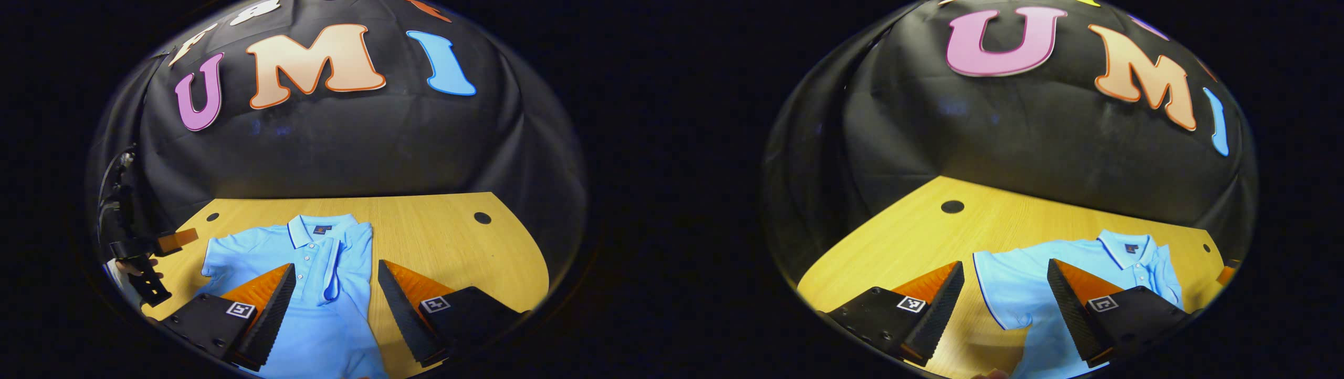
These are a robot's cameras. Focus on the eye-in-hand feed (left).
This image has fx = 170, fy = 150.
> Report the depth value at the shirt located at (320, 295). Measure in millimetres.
214 millimetres
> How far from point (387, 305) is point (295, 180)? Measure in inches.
17 inches
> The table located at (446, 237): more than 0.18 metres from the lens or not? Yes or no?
yes
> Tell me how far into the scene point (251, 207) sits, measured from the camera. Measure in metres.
0.52 metres
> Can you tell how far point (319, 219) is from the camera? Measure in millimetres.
417 millimetres
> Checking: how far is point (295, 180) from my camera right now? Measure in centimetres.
50 centimetres
